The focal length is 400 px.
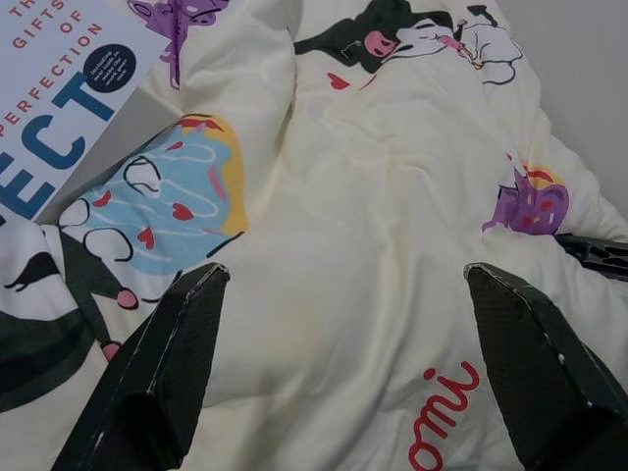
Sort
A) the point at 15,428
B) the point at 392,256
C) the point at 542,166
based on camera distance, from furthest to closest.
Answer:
the point at 542,166 > the point at 392,256 > the point at 15,428

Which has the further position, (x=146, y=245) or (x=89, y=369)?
(x=146, y=245)

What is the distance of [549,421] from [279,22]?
1.225 feet

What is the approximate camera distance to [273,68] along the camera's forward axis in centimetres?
34.0

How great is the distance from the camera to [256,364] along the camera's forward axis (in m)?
0.226

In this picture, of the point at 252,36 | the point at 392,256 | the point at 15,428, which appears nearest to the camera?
the point at 15,428

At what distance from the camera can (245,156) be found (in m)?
0.298

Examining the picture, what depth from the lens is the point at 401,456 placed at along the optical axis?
0.243m

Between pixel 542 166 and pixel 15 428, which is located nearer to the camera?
pixel 15 428

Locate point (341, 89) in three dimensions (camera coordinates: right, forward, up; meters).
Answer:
(0.021, 0.365, 0.135)

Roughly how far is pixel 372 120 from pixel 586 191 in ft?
0.745

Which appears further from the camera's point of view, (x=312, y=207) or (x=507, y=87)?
(x=507, y=87)

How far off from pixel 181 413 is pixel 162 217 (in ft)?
0.623

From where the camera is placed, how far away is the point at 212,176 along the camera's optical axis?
27.8 centimetres

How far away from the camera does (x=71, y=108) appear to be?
252 mm

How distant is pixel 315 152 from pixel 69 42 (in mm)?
183

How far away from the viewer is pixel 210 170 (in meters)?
0.281

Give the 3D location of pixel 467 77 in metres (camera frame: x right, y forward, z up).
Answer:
(0.161, 0.427, 0.172)

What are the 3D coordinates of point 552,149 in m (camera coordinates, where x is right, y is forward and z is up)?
(0.244, 0.411, 0.090)

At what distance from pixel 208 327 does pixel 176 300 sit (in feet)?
0.048

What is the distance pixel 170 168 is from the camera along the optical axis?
270mm

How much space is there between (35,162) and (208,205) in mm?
104

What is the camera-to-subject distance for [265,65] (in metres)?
0.338
